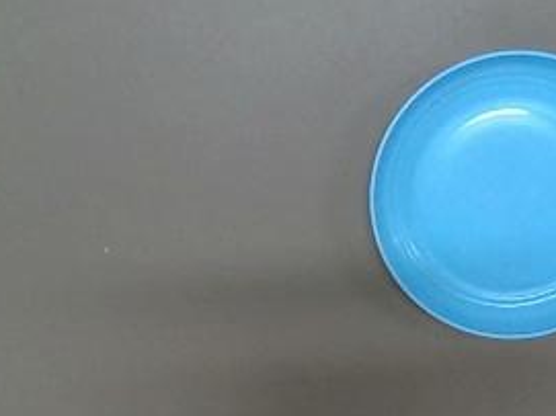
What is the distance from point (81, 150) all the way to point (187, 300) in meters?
0.13

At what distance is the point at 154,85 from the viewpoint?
1.872 feet

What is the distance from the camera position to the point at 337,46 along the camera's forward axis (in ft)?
1.80

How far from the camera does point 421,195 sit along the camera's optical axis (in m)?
0.55

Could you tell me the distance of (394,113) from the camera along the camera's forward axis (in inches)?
21.67

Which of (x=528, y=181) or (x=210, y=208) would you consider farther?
(x=210, y=208)

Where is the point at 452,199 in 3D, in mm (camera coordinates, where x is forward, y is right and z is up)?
(547, 122, 6)

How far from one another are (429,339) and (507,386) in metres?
0.07

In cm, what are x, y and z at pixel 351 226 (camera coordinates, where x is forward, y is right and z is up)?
(56.6, 5.4, -1.3)

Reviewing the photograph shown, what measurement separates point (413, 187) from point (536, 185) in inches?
3.38

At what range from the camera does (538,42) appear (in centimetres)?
53.1

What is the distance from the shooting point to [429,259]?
55.2cm

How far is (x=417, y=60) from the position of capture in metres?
0.54

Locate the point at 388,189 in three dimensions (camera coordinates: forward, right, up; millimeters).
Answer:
(542, 77, 13)

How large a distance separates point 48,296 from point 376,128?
26.9 centimetres

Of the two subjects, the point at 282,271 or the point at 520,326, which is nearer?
the point at 520,326

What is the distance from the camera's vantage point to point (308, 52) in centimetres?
55.3

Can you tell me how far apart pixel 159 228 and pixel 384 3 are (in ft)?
0.74

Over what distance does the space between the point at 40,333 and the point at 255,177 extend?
19.9 centimetres

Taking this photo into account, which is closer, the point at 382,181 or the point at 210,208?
the point at 382,181

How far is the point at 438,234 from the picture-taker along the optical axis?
55.1 cm
